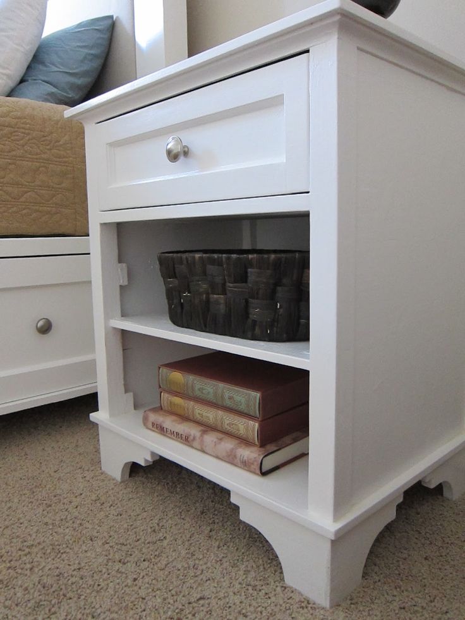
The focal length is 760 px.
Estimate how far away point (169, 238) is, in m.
1.53
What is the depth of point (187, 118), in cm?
118.2
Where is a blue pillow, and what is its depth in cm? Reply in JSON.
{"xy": [66, 63], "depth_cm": 193.4}
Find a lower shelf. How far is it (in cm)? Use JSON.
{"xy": [225, 474], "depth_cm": 120.2}
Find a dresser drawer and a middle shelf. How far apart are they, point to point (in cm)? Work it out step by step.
Dresser drawer: pixel (215, 139), depth: about 115.4 cm
Middle shelf: pixel (218, 342), depth: about 119.6 cm
Offset in the image plane: about 31.0 cm
Depth offset = 119.6 - 115.4 = 4.2 cm
Total distance = sqrt(offset in the image plane^2 + depth offset^2) = sqrt(31.0^2 + 4.2^2) = 31.3 cm
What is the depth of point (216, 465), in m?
1.23
